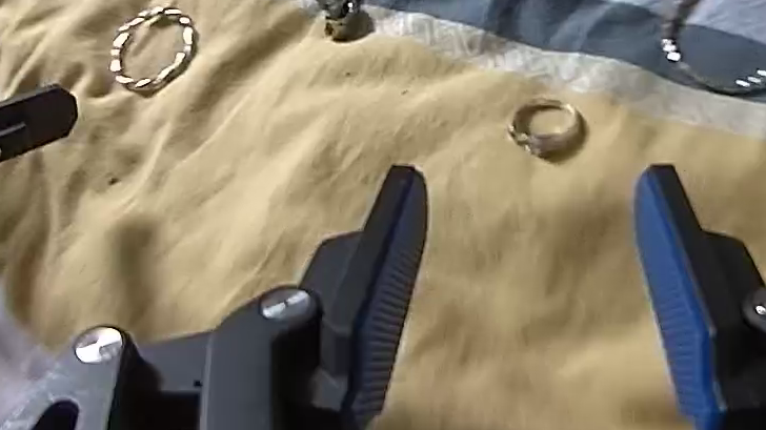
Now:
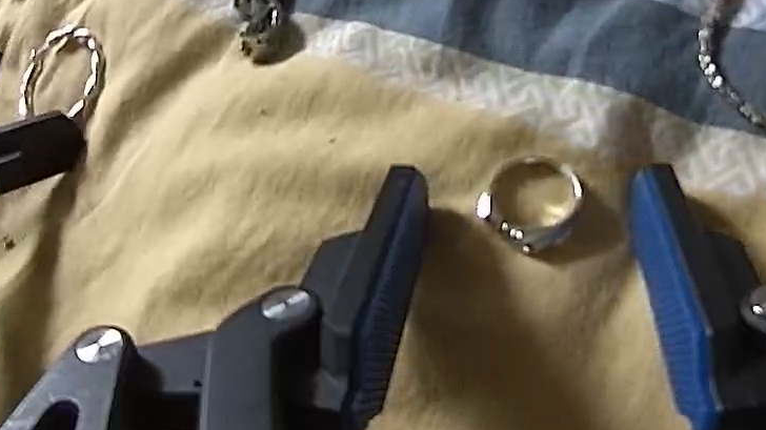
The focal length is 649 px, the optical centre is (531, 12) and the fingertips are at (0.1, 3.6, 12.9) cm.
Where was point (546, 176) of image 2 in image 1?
[552, 110]
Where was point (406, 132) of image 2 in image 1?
[457, 88]
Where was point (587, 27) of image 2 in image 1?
[586, 22]
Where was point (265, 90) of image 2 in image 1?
[349, 58]
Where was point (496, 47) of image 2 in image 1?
[522, 33]
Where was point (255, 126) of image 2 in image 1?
[342, 83]
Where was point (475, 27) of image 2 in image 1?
[508, 19]
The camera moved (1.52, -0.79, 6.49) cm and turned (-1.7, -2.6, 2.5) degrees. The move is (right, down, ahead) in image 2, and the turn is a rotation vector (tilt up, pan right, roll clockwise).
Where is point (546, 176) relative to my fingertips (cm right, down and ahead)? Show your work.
Same point in image 1: (552, 110)
Lens distortion: small
With the camera's turn undone = (552, 110) rotated by (1.7, 2.6, -2.5) degrees = (585, 89)
Parallax in y = 89 - 176 = -87 px
Pixels from centre = 89 - 12 = 77 px
Depth = (focal length × move down - pixels from centre × move ahead) / parallax = (649 × (-0.79) - 77 × 6.49) / (-87) = (-512.71 - 499.73) / (-87) = -1012.44 / (-87) = 11.6 cm
Right of the camera = (x - centre x) × depth / focal length = (546 - 531) × 11.6 / 649 = 0.3 cm
Down from the camera = (y - centre y) × depth / focal length = (176 - 12) × 11.6 / 649 = 2.9 cm
Offset = (right, down, depth) - fingertips = (0.3, 2.9, 11.6) - (0.1, 3.6, 12.9) = (0.2, -0.7, -1.3) cm
Is that point where the fingertips would close? yes
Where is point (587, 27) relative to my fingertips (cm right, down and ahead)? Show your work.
Same point in image 1: (586, 22)
Lens distortion: small
With the camera's turn undone = (586, 22) rotated by (1.7, 2.6, -2.5) degrees = (616, 0)
Parallax in x = 616 - 587 = 29 px
Pixels from centre = 616 - 531 = 85 px
Depth = (focal length × move right - pixels from centre × move ahead) / parallax = (649 × 1.52 - 85 × 6.49) / 29 = (986.48 - 551.65) / 29 = 434.83 / 29 = 15.0 cm
Right of the camera = (x - centre x) × depth / focal length = (587 - 531) × 15.0 / 649 = 1.3 cm
Down from the camera = (y - centre y) × depth / focal length = (27 - 12) × 15.0 / 649 = 0.3 cm
Offset = (right, down, depth) - fingertips = (1.3, 0.3, 15.0) - (0.1, 3.6, 12.9) = (1.2, -3.3, 2.1) cm
Is that point where the fingertips would close? no
